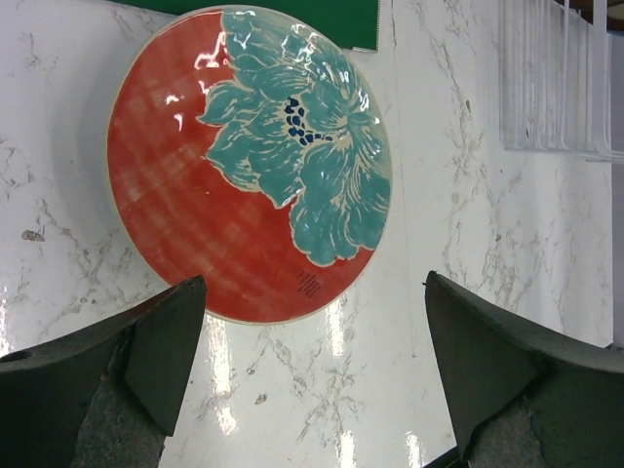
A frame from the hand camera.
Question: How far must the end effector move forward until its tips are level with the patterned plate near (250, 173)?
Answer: 0.126 m

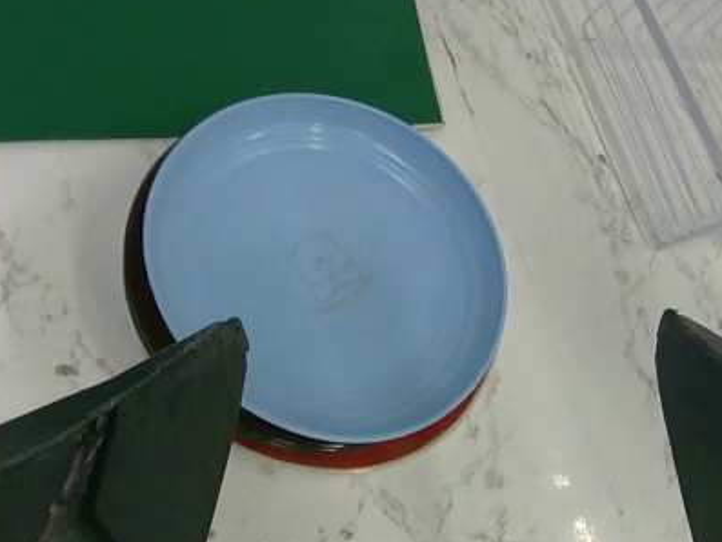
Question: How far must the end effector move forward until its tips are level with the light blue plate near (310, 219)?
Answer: 0.184 m

